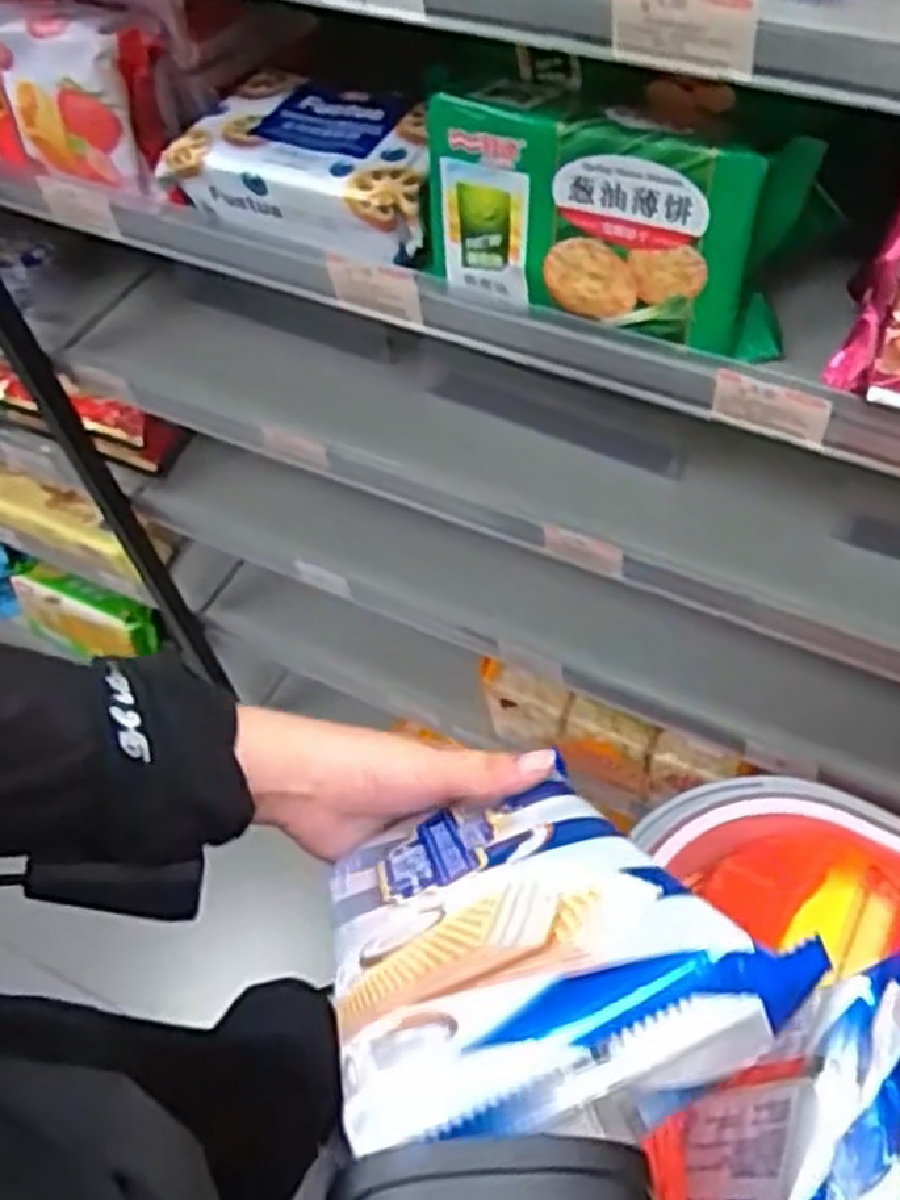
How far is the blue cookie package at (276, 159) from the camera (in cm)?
57.0
